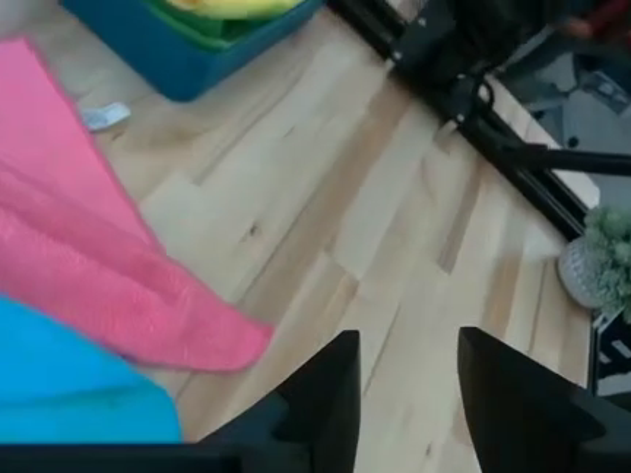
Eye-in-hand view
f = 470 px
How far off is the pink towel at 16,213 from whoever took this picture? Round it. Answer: Approximately 27 cm.
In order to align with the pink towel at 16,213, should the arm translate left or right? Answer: Left.
